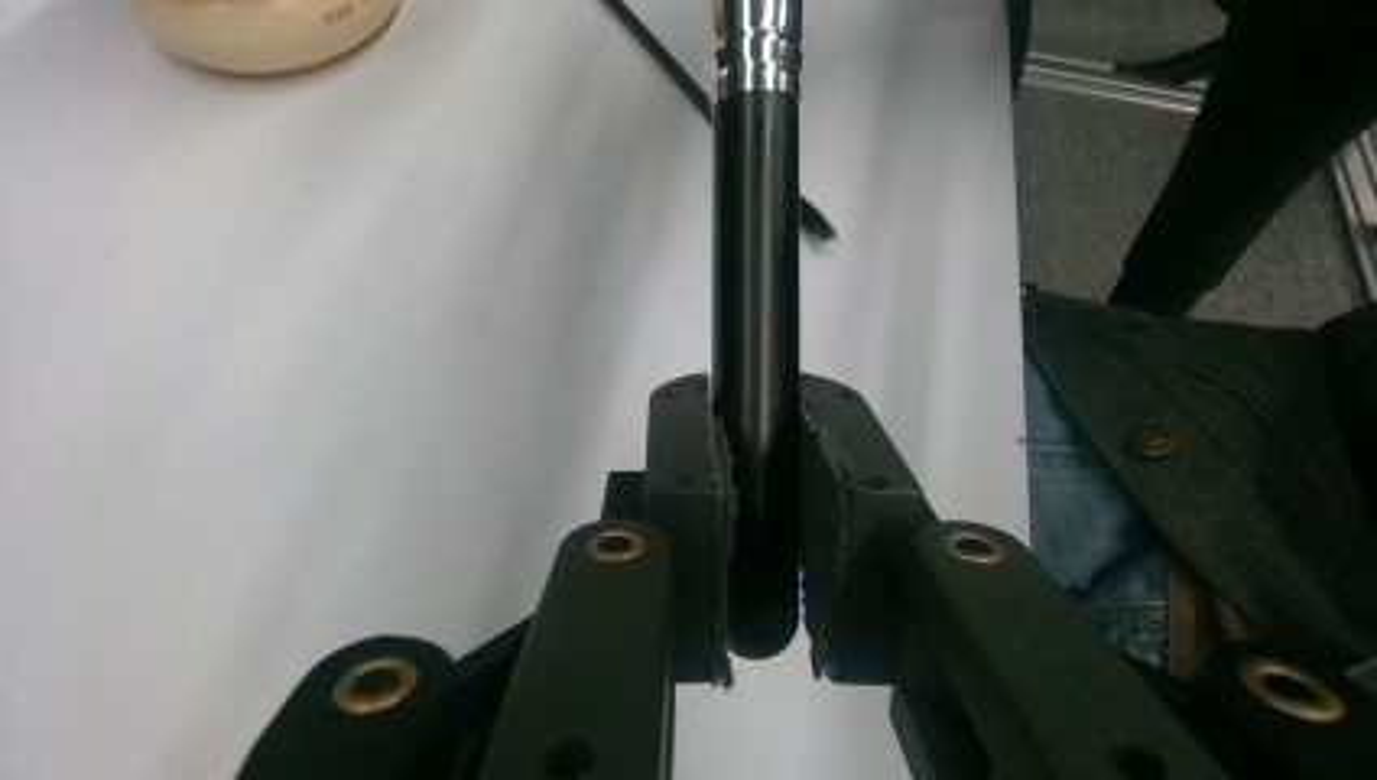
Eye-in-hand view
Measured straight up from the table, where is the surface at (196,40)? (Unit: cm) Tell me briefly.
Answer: Relative to the table, the height of the surface at (196,40) is 1.8 centimetres.
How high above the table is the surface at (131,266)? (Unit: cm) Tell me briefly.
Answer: Measured up from the table, the surface at (131,266) is at 0.0 centimetres.
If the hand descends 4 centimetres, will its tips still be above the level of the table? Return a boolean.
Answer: True
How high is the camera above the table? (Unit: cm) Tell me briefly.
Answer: The camera is 19.2 centimetres above the table.
